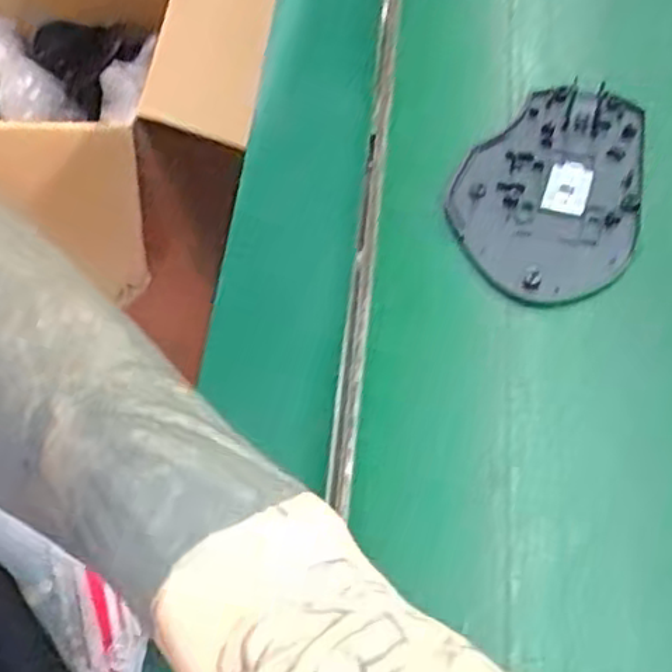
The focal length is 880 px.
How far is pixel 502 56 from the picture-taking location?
1.425 feet

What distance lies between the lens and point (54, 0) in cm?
104.1

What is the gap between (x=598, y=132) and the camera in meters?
0.368

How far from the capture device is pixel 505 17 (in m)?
0.423

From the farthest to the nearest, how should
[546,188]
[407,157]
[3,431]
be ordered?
1. [407,157]
2. [546,188]
3. [3,431]

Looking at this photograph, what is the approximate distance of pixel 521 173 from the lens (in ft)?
1.171

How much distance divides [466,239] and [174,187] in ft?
0.966

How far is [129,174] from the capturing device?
22.97 inches

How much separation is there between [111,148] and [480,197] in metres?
0.303

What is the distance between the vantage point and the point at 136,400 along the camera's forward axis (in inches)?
9.44

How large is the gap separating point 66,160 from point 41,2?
55.9 cm

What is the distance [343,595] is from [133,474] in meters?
0.061

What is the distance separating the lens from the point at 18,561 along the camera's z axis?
42.8 centimetres

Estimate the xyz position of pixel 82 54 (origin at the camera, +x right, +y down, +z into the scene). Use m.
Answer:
(-0.267, -0.296, 0.949)

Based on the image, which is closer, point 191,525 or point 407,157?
point 191,525

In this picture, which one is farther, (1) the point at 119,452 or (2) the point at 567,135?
(2) the point at 567,135

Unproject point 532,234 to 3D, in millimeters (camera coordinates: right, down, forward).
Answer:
(77, -39, 344)

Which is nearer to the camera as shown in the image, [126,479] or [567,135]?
[126,479]

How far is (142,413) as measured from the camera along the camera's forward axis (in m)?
0.236

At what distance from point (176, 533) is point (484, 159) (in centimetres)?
21.7

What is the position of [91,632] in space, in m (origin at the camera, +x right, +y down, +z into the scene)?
(-0.115, 0.139, 0.411)

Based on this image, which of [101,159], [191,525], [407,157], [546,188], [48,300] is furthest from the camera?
[101,159]

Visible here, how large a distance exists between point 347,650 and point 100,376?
0.104 metres
